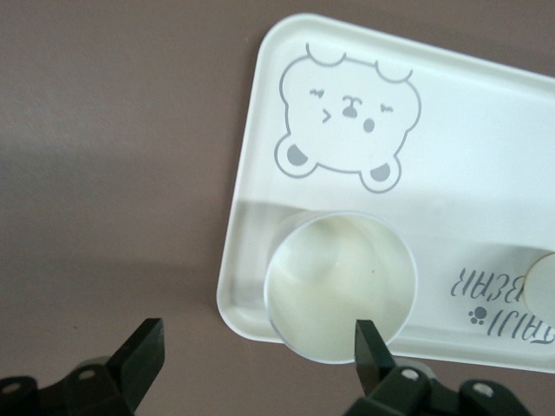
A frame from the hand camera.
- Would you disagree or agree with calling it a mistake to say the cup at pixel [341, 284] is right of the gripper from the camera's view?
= disagree
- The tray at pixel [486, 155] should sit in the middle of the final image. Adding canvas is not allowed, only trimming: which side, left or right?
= left
